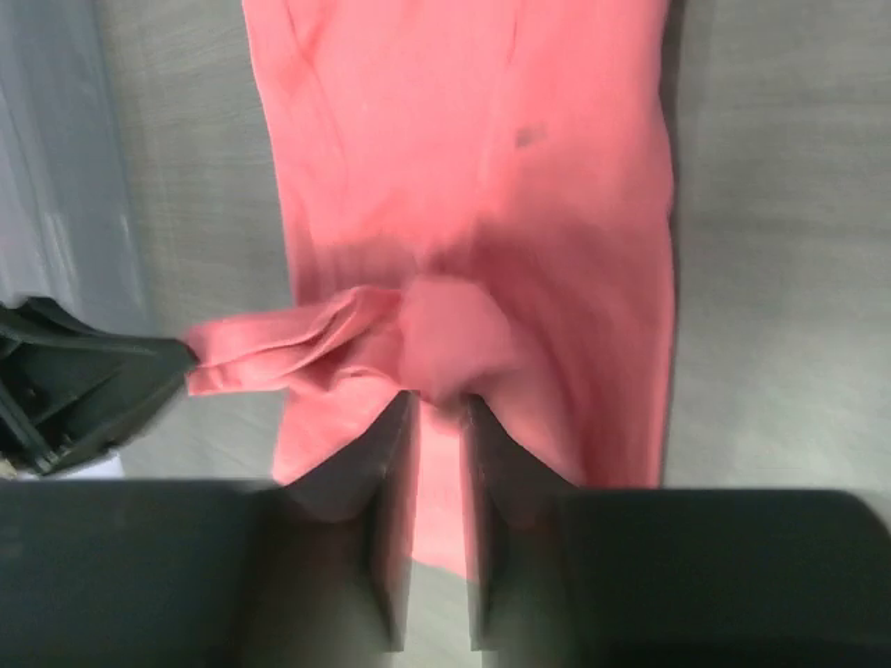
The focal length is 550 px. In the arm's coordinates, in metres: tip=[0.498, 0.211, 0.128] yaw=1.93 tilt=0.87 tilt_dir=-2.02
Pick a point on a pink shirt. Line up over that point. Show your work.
Pink shirt: at (446, 334)
Where the gripper would land: (583, 329)
Gap right in the image ~ -0.033 m
Gap up in the image ~ 0.002 m
Image right, in the arm's axes = (cos(yaw), sin(yaw)) = (cos(1.93), sin(1.93)) = (-0.352, 0.936)
Image up, in the arm's axes = (-sin(yaw), cos(yaw)) = (-0.936, -0.352)
Move = gap right * image right + gap up * image up = -0.033 * (-0.352, 0.936) + 0.002 * (-0.936, -0.352) = (0.010, -0.032) m
Target = tip + move = (0.498, 0.211) + (0.010, -0.032) = (0.508, 0.179) m
Distance to move = sqrt(0.010**2 + (-0.032)**2) = 0.034 m
Lined up before the move (within 0.02 m)? 0.034 >= 0.02, so no
